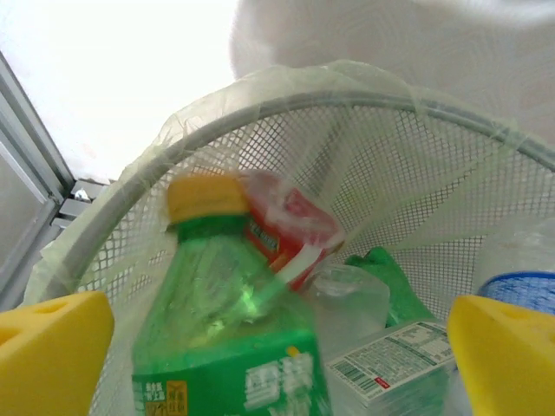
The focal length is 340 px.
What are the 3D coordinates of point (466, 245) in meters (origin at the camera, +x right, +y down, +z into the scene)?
(0.117, 0.024, 0.208)

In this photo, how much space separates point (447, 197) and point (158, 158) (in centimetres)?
15.8

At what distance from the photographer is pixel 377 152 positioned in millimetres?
182

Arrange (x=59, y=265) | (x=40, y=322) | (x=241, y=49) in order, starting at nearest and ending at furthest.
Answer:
(x=40, y=322)
(x=59, y=265)
(x=241, y=49)

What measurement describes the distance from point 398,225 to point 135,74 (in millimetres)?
242

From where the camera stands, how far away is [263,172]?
17.0 centimetres

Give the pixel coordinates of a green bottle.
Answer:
(233, 334)

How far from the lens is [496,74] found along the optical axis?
0.741ft

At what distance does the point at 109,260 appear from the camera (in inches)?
4.56

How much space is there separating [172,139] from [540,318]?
0.125 m

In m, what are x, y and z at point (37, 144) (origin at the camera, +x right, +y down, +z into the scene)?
(-0.262, -0.068, 0.368)

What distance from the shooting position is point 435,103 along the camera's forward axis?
163 millimetres

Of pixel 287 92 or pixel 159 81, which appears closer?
pixel 287 92

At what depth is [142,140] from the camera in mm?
361

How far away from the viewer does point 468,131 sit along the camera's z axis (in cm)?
16.5

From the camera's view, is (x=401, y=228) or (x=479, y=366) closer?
(x=479, y=366)

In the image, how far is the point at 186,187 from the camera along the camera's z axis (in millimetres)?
140

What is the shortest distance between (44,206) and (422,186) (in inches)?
17.27
